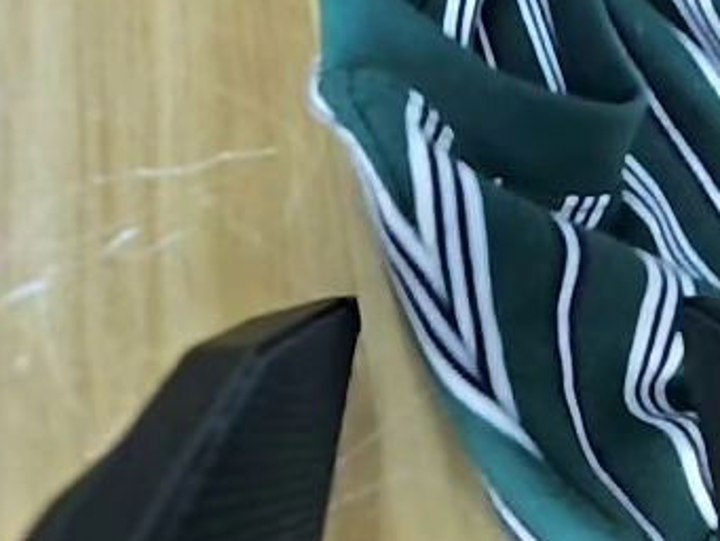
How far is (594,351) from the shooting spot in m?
0.102

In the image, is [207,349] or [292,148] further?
[292,148]

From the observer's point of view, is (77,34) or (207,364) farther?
(77,34)

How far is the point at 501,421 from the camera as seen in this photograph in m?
0.100

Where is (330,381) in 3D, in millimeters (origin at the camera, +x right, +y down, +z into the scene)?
(-4, 17, 98)

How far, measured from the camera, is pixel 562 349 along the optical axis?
0.101m

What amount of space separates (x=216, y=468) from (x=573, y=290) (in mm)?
63

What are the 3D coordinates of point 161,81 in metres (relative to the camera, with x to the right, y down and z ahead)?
(-0.034, -0.033, 0.119)

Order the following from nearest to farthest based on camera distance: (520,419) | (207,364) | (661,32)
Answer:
(207,364) < (520,419) < (661,32)

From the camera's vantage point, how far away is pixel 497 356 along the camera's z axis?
0.331 ft

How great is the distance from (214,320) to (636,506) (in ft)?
0.245

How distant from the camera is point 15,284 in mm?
103

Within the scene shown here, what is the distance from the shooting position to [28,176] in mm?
108

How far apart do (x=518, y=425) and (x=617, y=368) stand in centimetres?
2.0

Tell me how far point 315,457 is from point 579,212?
70mm

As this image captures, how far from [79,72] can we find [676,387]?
11.4 cm

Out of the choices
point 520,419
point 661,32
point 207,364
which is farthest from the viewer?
point 661,32

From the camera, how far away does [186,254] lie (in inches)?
4.34

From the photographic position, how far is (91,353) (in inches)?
4.00

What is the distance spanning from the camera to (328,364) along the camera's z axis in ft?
0.315

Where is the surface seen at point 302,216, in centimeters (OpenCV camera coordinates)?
(-1.0, -1.0, 11.6)

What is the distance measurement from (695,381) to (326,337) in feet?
0.179

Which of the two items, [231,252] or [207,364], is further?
[231,252]
